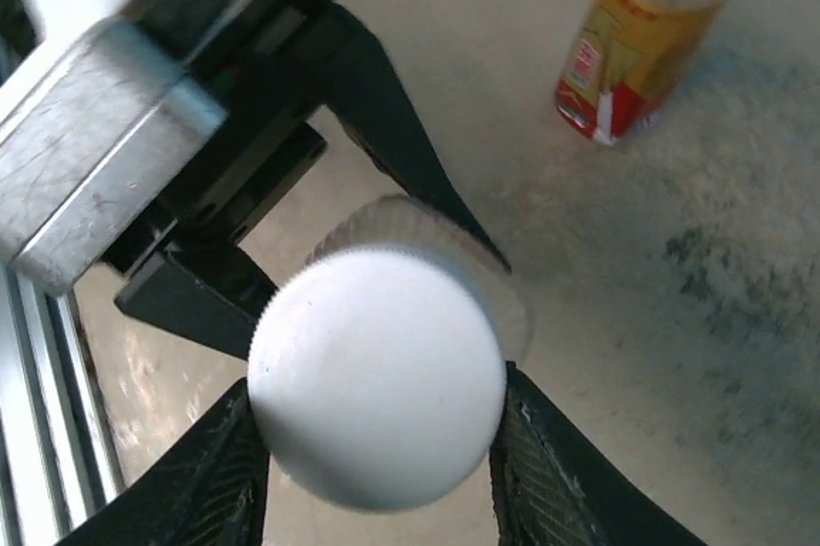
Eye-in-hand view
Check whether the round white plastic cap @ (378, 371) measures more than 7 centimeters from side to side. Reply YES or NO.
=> NO
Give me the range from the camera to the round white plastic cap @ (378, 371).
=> 8.1 centimeters
